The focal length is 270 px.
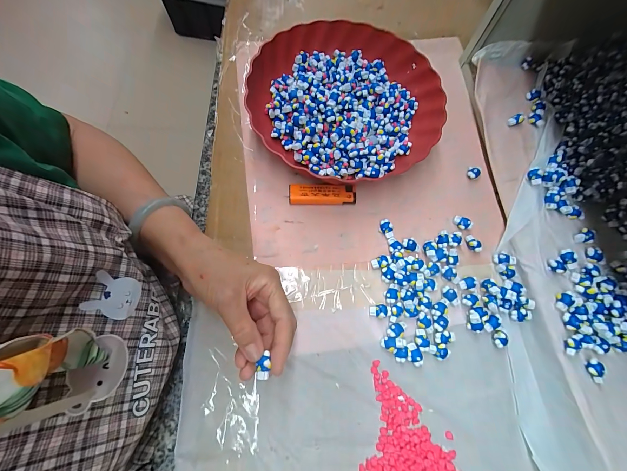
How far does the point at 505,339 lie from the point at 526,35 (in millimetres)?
419

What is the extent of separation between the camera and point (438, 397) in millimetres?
273

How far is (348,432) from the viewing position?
0.261 metres

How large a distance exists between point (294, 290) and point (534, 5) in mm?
479

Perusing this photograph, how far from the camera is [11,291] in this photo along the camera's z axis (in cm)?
15.8

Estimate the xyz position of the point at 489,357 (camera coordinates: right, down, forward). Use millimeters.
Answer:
(188, 130, 292)

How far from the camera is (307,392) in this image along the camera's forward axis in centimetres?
27.1

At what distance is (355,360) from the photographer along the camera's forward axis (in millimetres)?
281

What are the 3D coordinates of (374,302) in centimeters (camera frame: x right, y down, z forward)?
(6.7, 7.4, 30.1)

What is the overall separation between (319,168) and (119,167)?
22.0 centimetres

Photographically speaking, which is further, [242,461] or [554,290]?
[554,290]

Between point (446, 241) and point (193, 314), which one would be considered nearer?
point (193, 314)

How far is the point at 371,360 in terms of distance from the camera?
28.1 cm

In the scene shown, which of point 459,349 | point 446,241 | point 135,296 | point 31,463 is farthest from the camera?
point 446,241

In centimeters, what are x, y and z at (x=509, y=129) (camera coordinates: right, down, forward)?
(27.0, -14.5, 37.8)

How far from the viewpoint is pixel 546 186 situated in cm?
33.5

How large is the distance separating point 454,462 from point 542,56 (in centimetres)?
54.9

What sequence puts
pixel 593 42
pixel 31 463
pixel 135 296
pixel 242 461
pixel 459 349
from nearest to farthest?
pixel 31 463, pixel 135 296, pixel 242 461, pixel 459 349, pixel 593 42

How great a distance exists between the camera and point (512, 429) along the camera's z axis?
0.879ft

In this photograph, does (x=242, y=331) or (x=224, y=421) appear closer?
(x=242, y=331)

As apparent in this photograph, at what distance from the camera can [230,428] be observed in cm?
25.6

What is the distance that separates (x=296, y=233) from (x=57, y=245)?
0.206 m

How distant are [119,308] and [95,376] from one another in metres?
0.047
